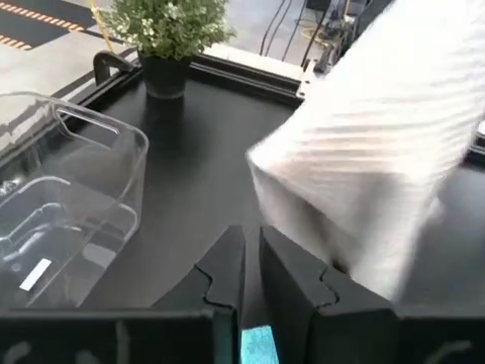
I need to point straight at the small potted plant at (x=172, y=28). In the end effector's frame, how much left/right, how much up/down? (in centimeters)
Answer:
You'd move 7.7 centimeters to the left and 10.2 centimeters up.
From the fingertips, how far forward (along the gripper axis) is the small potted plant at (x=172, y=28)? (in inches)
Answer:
Around 14.4 inches to go.
